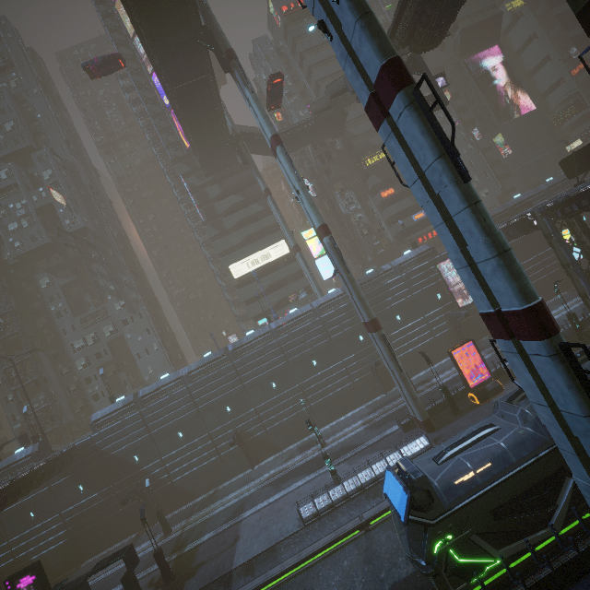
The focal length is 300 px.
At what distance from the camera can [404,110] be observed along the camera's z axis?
9.72 m

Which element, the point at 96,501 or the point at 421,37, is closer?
the point at 421,37

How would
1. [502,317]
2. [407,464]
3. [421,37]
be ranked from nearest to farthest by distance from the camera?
[502,317] → [407,464] → [421,37]

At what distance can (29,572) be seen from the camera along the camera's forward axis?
2117 cm

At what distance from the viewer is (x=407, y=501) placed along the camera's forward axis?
478 inches

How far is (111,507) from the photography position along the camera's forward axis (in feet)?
109

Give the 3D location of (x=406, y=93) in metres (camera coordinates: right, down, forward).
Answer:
(3.60, -6.52, 9.55)

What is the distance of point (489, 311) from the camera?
411 inches

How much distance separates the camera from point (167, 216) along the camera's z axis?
76875 millimetres

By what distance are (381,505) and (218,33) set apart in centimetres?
4000

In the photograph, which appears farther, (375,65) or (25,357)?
(25,357)

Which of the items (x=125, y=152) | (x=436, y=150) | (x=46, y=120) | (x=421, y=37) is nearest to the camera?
(x=436, y=150)

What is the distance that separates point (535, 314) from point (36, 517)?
49.6m

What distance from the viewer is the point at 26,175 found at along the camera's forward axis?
50.1 metres

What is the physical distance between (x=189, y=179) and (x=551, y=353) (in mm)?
52906

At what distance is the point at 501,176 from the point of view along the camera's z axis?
5666 centimetres

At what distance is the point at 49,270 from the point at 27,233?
20.9 feet

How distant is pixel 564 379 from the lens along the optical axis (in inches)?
350

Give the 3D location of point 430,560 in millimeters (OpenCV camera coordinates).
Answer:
(5531, 10819, 12000)

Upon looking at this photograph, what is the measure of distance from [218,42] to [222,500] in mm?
44618

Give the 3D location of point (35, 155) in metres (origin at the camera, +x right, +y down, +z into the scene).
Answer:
(-42.72, -22.99, 48.56)

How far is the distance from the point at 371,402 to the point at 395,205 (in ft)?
105

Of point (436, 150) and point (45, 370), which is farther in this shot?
point (45, 370)
